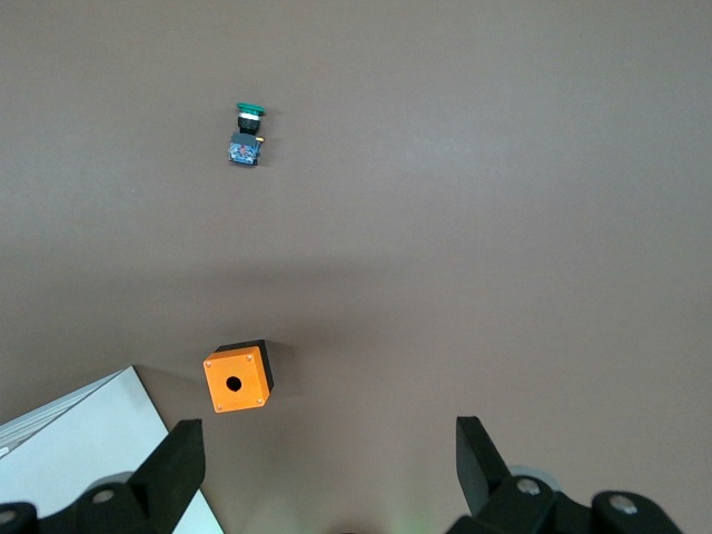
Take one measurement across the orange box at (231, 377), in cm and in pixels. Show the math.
Real size ≈ 8.9 cm
Edge pixels: (208, 383), (271, 369)
Size in the image = √((271 - 208)² + (383 - 369)²) = 65 px
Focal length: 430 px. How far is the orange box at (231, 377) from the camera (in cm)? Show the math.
Distance = focal length × real size / size in the image = 430 × 8.9 / 65 = 58.9 cm
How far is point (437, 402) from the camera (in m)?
0.65
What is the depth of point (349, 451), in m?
0.67
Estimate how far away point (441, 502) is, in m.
0.68
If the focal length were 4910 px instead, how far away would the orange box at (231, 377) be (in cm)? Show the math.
Distance = focal length × real size / size in the image = 4910 × 8.9 / 65 = 672.3 cm
